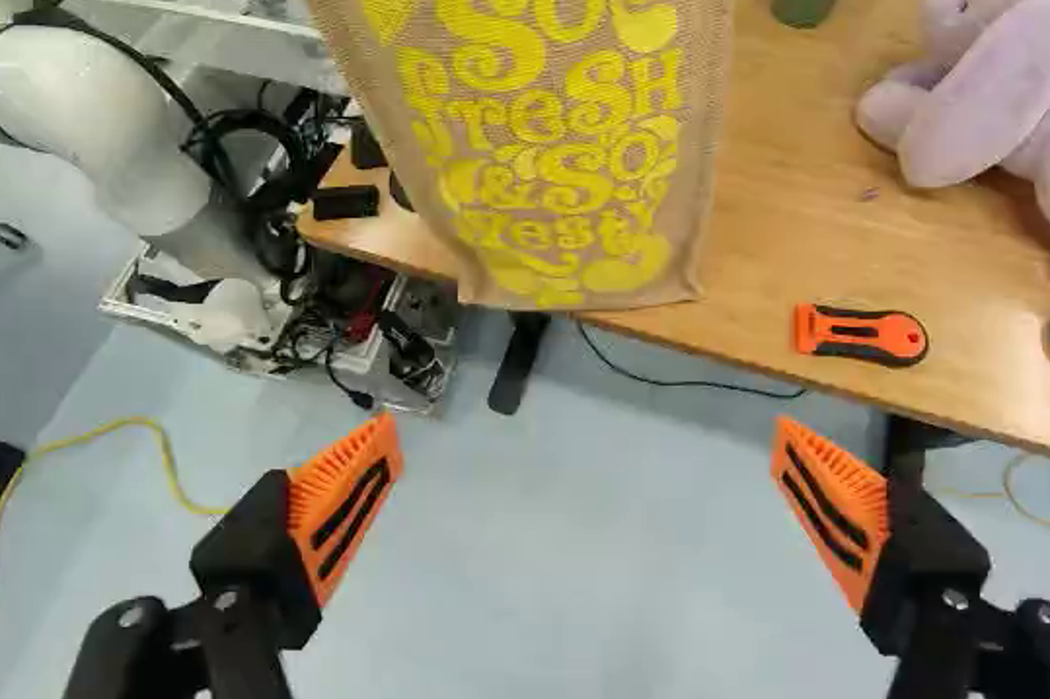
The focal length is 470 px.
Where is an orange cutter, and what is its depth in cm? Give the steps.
Position in the image: (863, 333)
Edges: (792, 330), (928, 342)
Size in the image = √((928 − 792)² + (342 − 330)²) = 137 px
Physical size ≈ 11.0 cm
Distance = focal length × physical size ÷ size in the image = 470 × 11.0 ÷ 137 = 37.7 cm
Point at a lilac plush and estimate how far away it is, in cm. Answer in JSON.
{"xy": [1037, 108], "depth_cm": 36.3}
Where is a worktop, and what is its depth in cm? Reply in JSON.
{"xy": [780, 244], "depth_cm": 45.1}
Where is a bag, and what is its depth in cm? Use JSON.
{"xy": [575, 100], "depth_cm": 25.4}
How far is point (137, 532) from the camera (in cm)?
103.4
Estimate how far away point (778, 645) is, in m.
0.900
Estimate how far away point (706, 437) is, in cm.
107.2
